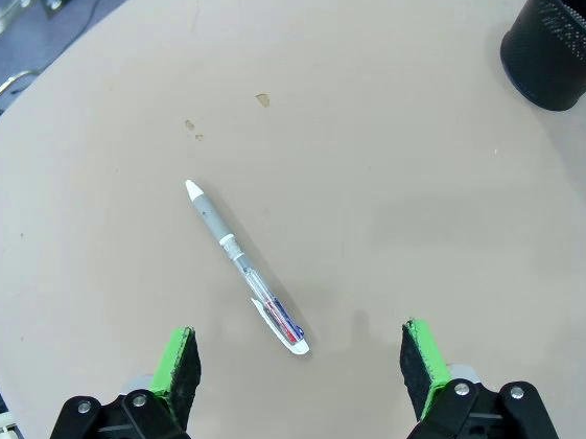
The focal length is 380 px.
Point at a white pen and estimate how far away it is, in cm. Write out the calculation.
Position in the image: (247, 272)
Opposite edges: (184, 185), (303, 353)
Size in pixels = sqrt((303 - 184)^2 + (353 - 185)^2) = 206 px
Real size: about 14.1 cm
Depth = focal length * real size / size in pixels = 380 * 14.1 / 206 = 26.0 cm
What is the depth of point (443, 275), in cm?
23.2
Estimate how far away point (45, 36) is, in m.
1.40
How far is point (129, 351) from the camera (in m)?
0.26
